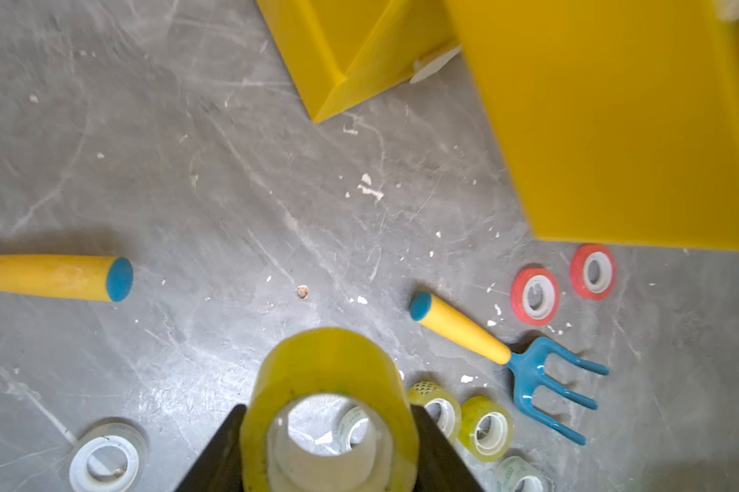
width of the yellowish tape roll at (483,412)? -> Approximately 4.9 centimetres
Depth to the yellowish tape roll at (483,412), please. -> Approximately 28.3 centimetres
